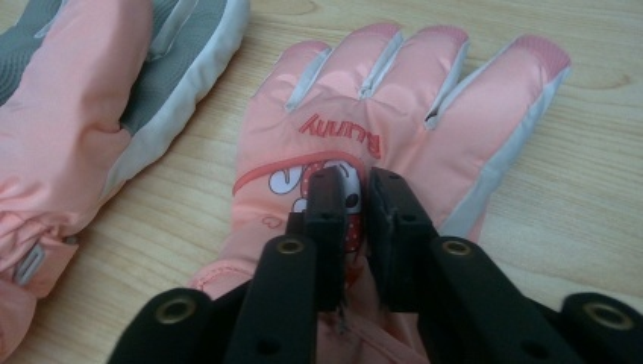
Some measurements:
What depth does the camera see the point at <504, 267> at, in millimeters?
130 millimeters.
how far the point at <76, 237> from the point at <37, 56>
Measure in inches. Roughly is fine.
3 inches.
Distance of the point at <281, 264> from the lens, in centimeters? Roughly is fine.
6 centimeters.
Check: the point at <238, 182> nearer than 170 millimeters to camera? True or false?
True.
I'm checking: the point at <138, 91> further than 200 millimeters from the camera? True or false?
False.
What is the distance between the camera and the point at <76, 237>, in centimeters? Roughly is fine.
14 centimeters.
